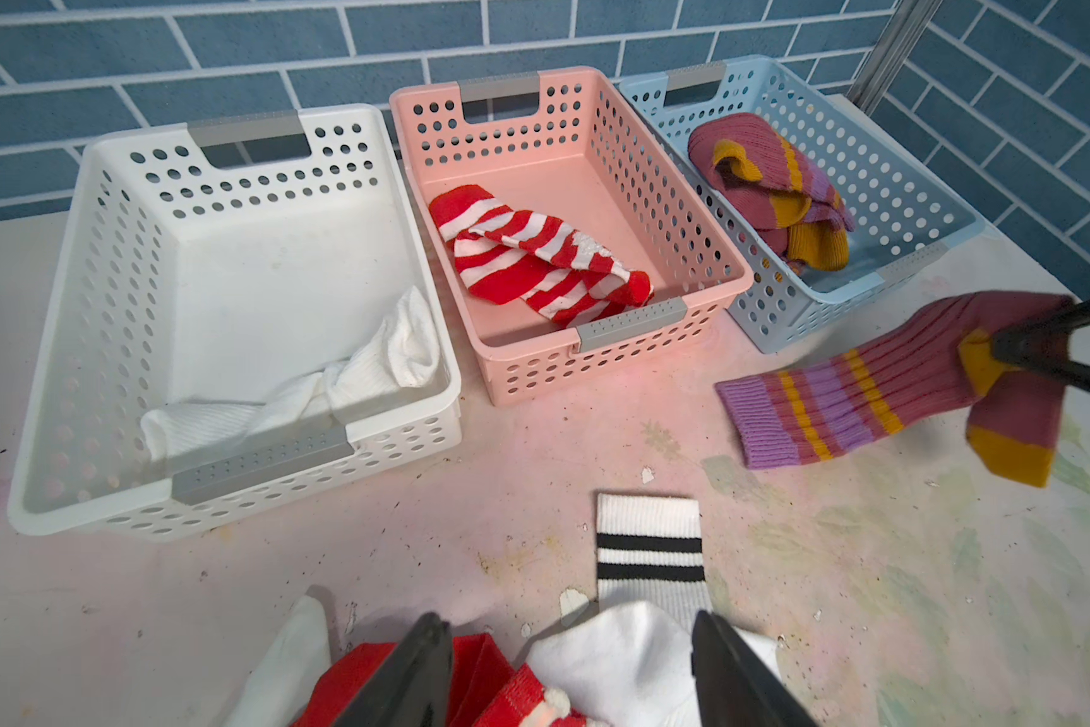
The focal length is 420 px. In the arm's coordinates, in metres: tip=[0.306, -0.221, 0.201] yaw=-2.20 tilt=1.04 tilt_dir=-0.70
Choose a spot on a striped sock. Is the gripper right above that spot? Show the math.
Striped sock: at (651, 549)
Going straight down, the gripper lands at: (535, 645)
Error right in the image ≈ 0.076 m
Error up in the image ≈ 0.052 m
Image right, in the arm's axes = (cos(yaw), sin(yaw)) = (cos(-2.20), sin(-2.20)) = (-0.589, -0.808)
Image up, in the arm's axes = (-sin(yaw), cos(yaw)) = (0.808, -0.589)
Move = error right × image right + error up × image up = 0.076 × (-0.589, -0.808) + 0.052 × (0.808, -0.589) = (-0.003, -0.092) m
Goal = tip + move = (0.306, -0.221) + (-0.003, -0.092) = (0.303, -0.313) m
Distance to move = √((-0.003)² + (-0.092)²) = 0.092 m
Lined up (within 0.02 m)? 0.092 ≥ 0.02, so no
